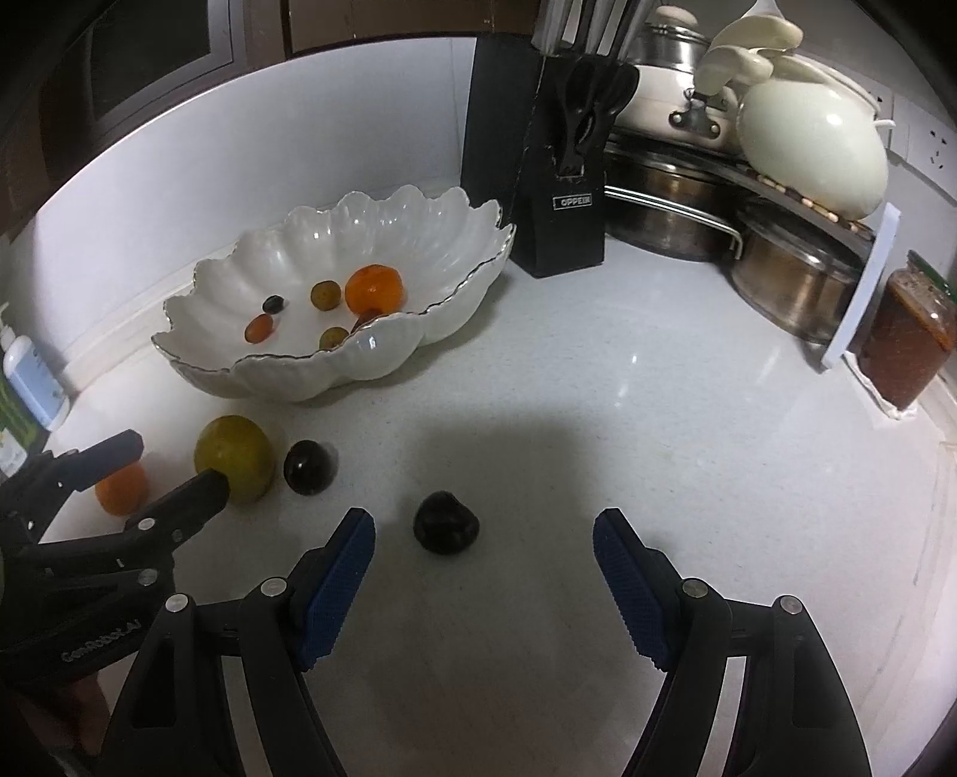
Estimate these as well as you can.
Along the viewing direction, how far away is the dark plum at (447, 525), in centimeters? About 14.6 centimeters.
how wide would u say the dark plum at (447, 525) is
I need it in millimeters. 28 millimeters, roughly.
